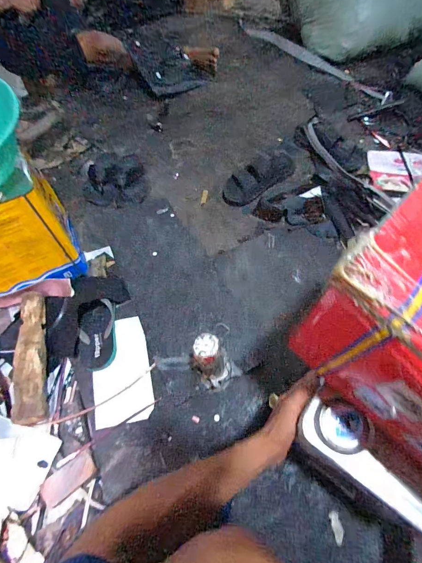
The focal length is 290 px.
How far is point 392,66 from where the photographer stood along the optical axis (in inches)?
51.39

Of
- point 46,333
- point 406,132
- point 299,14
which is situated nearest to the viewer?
point 46,333

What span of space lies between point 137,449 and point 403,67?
1.740 m

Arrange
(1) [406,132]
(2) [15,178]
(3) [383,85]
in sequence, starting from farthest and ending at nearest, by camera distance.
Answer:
(3) [383,85] → (1) [406,132] → (2) [15,178]

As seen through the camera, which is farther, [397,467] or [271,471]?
[271,471]

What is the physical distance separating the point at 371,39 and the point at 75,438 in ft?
6.170

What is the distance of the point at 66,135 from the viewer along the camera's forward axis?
1173mm

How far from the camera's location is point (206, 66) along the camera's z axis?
1334 mm

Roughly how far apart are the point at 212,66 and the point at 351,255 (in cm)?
145.6

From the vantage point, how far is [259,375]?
63.7cm

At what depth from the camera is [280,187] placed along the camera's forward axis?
3.116ft

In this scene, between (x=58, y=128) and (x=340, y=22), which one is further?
(x=340, y=22)

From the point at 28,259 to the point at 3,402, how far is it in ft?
1.067

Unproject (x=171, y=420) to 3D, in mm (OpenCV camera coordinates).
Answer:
(-83, 296, 612)

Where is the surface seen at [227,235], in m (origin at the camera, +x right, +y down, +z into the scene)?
(0.050, -0.134, 0.864)

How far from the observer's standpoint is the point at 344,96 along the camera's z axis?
124.6 centimetres

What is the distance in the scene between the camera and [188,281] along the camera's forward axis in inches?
30.57

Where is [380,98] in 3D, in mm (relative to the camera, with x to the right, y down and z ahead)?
(684, -738, 1183)

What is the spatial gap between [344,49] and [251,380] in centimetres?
157.0

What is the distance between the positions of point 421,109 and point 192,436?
4.662ft

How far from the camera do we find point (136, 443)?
599 millimetres

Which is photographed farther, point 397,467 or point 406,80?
point 406,80

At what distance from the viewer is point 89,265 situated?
2.692ft
